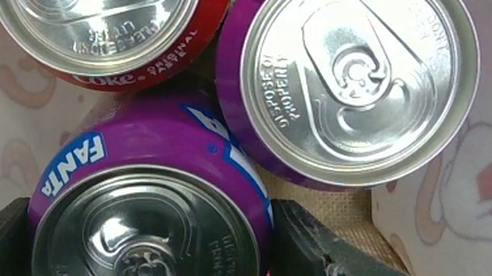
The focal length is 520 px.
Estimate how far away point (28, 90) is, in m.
0.19
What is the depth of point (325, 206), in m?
0.24
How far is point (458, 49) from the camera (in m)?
0.12
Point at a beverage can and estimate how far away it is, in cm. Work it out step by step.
Pixel: (347, 67)
Endpoints: (216, 64), (478, 64)
Size in the image = 478 - 216 = 262 px
Physical size ≈ 6.0 cm
Depth = focal length × physical size / size in the image = 520 × 6.0 / 262 = 11.9 cm
